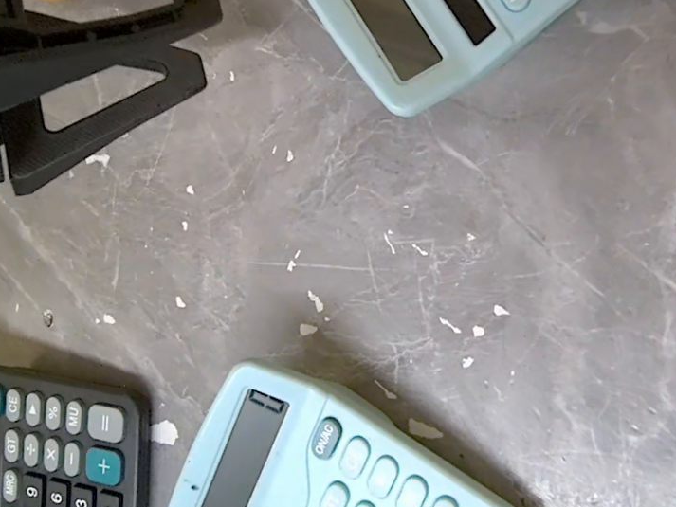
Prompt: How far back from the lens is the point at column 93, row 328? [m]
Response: 0.391 metres

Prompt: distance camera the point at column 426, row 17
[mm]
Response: 249 millimetres

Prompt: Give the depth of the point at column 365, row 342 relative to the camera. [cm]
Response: 30.2 centimetres

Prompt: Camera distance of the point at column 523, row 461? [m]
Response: 0.267 metres

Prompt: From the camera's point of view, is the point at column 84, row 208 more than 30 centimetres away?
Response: Yes

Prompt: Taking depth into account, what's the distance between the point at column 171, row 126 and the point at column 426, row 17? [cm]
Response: 16.6 centimetres

